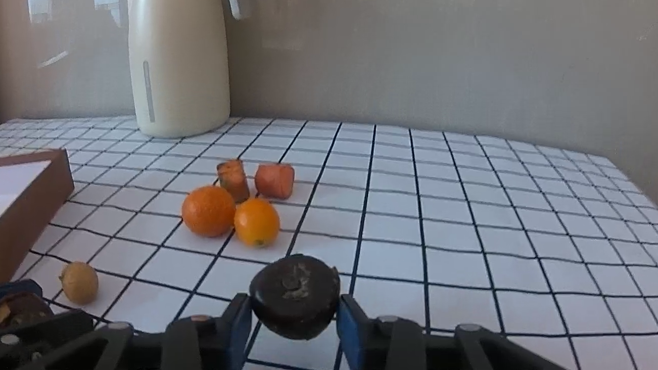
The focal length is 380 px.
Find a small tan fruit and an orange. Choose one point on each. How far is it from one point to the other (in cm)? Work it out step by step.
Small tan fruit: pixel (80, 281), depth ≈ 20.7 cm
Orange: pixel (209, 208), depth ≈ 26.9 cm
Offset across the image ≈ 8.6 cm
Depth offset = 26.9 - 20.7 = 6.2 cm
Straight-line distance = √(offset across the image² + depth offset²) = √(8.6² + 6.2²) = 10.6 cm
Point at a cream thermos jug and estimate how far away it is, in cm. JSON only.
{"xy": [178, 48], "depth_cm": 41.3}
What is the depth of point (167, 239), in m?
0.283
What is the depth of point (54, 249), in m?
0.265
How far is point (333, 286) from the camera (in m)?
0.144
